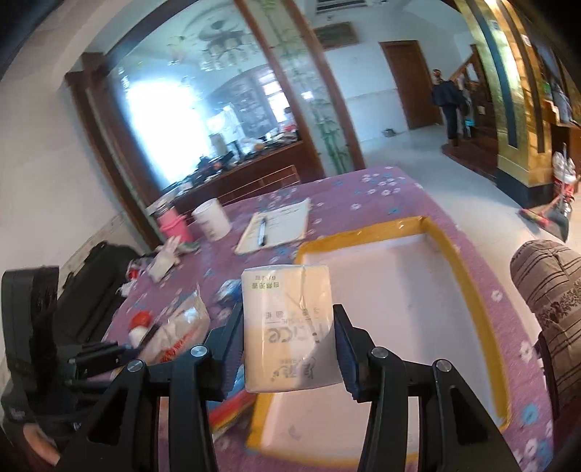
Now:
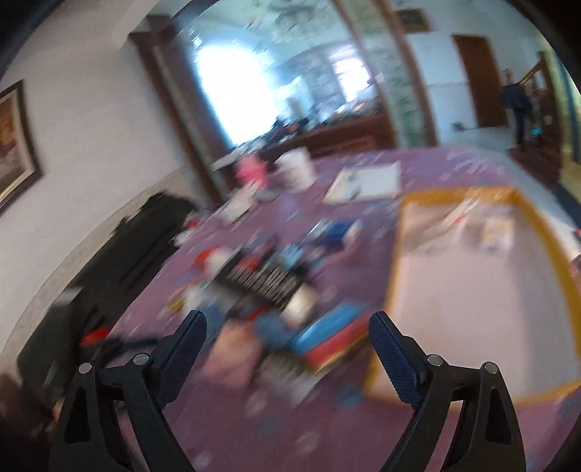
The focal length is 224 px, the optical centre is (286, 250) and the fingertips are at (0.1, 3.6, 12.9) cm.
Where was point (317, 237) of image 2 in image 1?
[224, 296]
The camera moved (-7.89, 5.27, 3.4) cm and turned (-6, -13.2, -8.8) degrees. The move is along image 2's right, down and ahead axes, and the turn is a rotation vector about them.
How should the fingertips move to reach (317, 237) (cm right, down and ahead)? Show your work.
Same point in image 1: (224, 296)
Lens distortion: too large to triangulate
Depth ~ 36.2 cm
Right of the camera = (x - centre x) * depth / focal length = (317 - 286) * 36.2 / 224 = 5.0 cm
Down from the camera = (y - centre y) * depth / focal length = (237 - 250) * 36.2 / 224 = -2.1 cm
From the fingertips = (right, down, depth) - fingertips = (5.0, -2.1, 36.2) - (0.1, 3.6, 12.9) = (4.9, -5.7, 23.3) cm
If I closed now, would that point be between the fingertips? no
